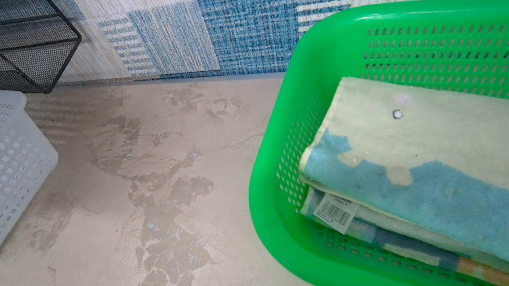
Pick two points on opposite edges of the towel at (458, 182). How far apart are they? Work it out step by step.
True size ~ 13.5 cm
Edges: (447, 250), (473, 95)
Size in the image = sqrt((473 - 447)**2 + (250 - 95)**2) = 157 px
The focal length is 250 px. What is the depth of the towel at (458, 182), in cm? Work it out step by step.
Depth = focal length * true size / size in the image = 250 * 13.5 / 157 = 21.5 cm
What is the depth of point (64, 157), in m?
0.423
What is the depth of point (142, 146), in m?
0.387
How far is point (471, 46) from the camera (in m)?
0.242
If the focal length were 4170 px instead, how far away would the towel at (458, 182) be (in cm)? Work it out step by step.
Depth = focal length * true size / size in the image = 4170 * 13.5 / 157 = 358.6 cm
